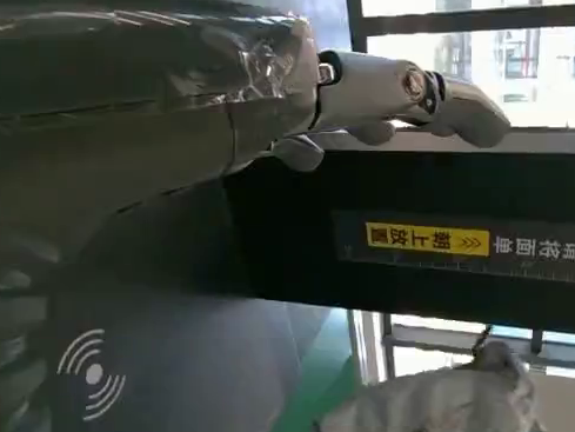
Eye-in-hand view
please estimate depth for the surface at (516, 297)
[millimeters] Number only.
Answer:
357
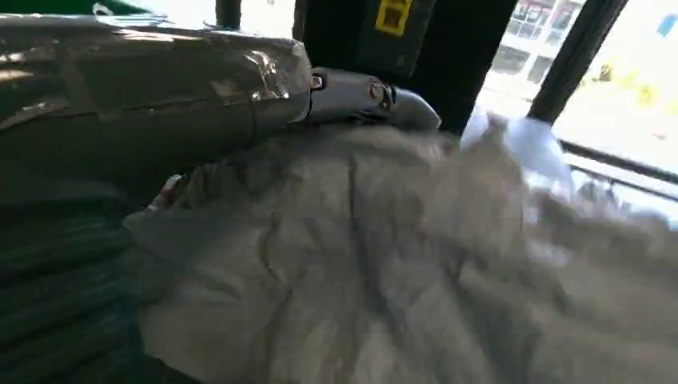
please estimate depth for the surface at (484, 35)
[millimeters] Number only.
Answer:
295
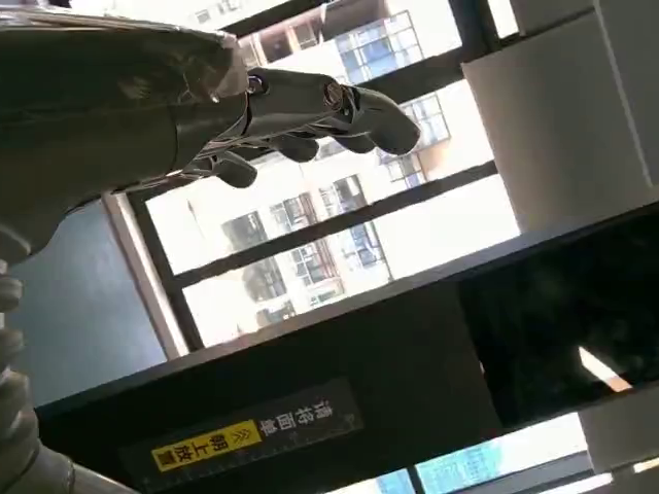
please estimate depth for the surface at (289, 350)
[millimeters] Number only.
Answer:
356
